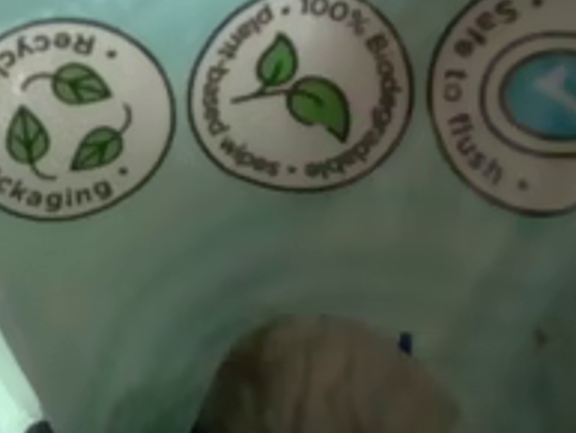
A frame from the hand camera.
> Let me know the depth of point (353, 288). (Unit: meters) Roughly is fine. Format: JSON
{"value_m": 0.11}
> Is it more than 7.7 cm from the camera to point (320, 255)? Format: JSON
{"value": true}
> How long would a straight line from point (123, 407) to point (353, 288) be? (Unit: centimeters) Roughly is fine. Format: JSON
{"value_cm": 3}
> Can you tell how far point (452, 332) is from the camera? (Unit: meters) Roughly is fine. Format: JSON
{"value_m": 0.11}
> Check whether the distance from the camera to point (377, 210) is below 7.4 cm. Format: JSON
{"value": false}
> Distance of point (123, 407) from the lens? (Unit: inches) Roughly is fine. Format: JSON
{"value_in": 3}
